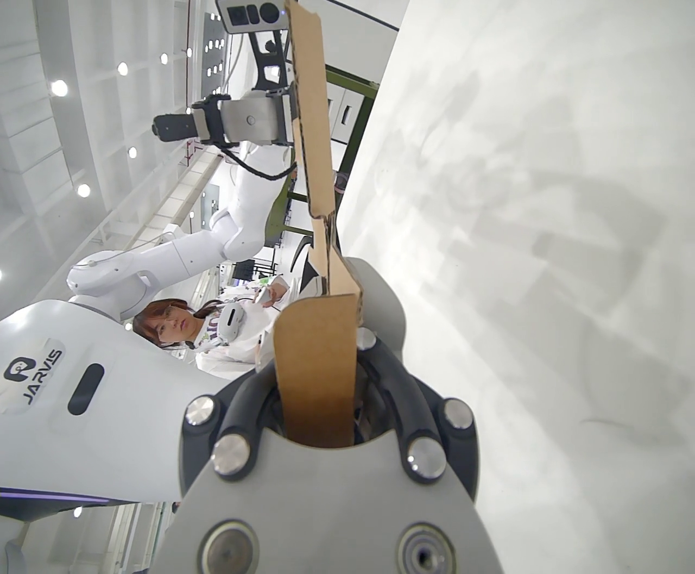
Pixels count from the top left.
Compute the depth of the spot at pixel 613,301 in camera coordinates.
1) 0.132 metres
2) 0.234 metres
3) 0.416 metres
1
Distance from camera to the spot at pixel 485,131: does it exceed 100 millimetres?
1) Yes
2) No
1
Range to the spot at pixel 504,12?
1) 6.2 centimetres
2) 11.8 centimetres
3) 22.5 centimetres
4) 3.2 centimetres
3
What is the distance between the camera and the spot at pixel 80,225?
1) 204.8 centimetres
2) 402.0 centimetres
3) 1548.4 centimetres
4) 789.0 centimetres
2
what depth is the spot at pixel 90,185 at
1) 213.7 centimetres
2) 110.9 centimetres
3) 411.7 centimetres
3
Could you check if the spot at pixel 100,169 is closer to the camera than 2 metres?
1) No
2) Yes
1
